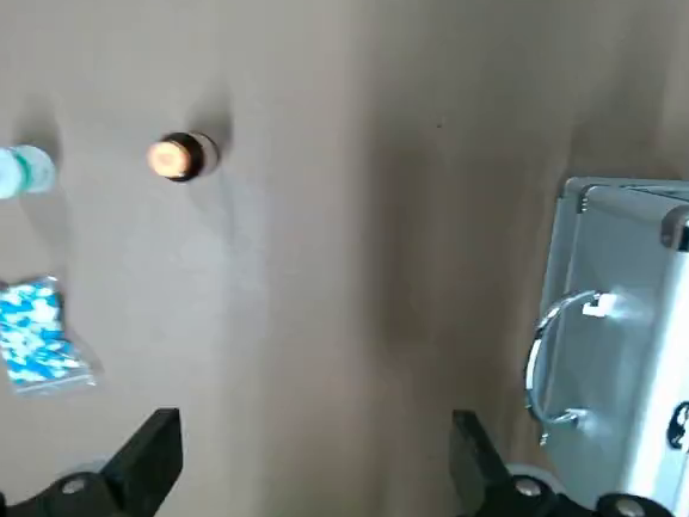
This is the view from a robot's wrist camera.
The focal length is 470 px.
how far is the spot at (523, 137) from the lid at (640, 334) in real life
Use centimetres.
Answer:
Somewhere around 26.6 cm.
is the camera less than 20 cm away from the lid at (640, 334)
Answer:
No
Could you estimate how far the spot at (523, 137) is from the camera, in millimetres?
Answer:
Close to 492 mm.
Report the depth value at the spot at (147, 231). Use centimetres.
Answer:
The depth is 49.6 cm.
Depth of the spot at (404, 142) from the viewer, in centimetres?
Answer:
It's roughly 48.7 cm from the lens.
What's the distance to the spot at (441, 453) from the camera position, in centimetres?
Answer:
It's roughly 58.5 cm from the lens.
